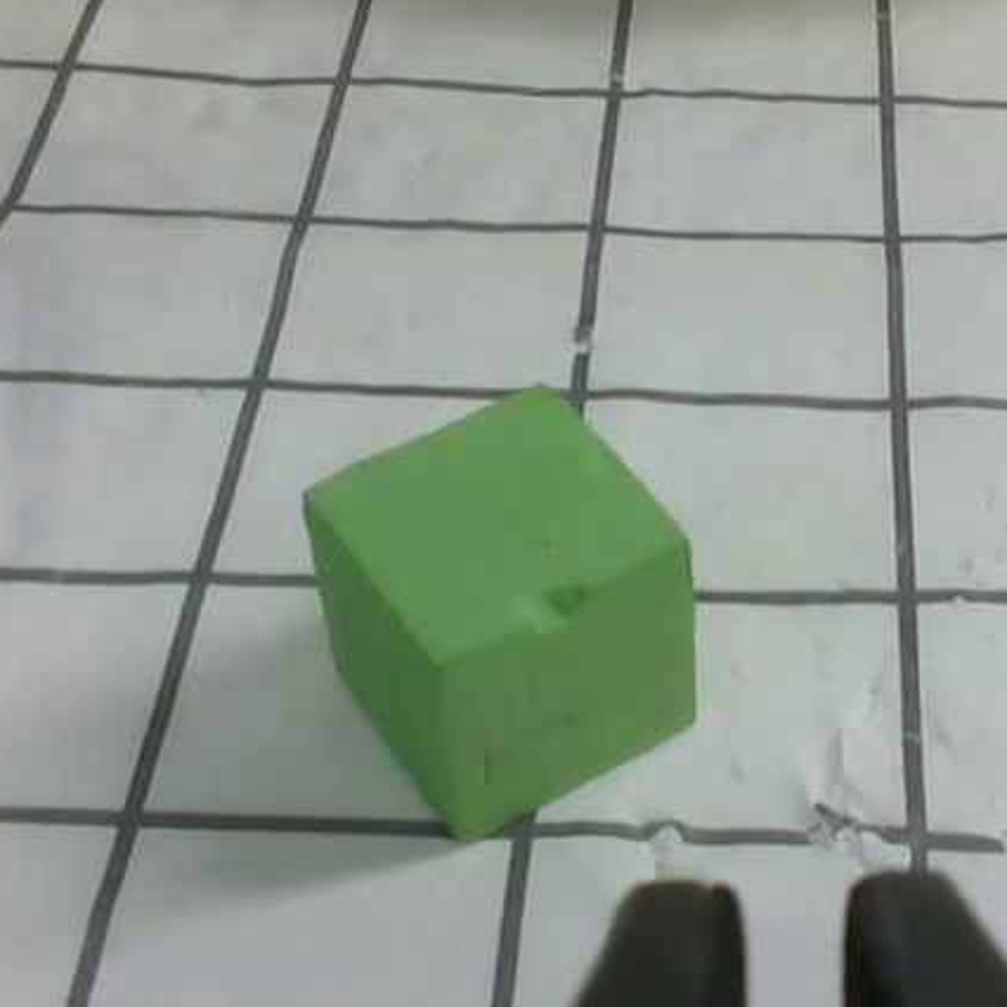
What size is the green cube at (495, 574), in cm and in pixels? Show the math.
Actual size: about 4.8 cm
Edge pixels: (419, 434), (603, 773)
Size in the image = sqrt((603 - 419)^2 + (773 - 434)^2) = 386 px
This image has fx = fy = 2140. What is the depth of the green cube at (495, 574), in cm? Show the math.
Distance = focal length * actual size / size in the image = 2140 * 4.8 / 386 = 26.6 cm
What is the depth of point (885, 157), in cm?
36.8
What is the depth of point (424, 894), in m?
0.259
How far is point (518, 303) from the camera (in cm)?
33.9
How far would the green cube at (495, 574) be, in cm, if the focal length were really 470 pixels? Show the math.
Distance = focal length * actual size / size in the image = 470 * 4.8 / 386 = 5.8 cm
